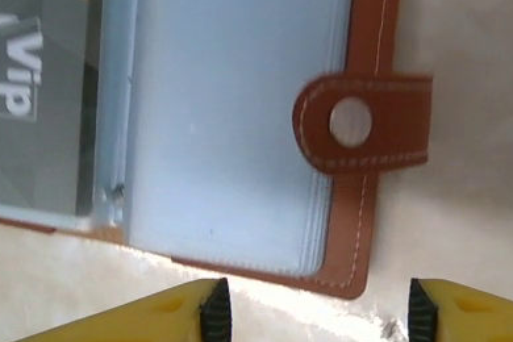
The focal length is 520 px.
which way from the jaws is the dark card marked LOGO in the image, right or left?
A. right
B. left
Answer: B
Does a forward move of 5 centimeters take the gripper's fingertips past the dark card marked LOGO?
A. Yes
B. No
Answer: B
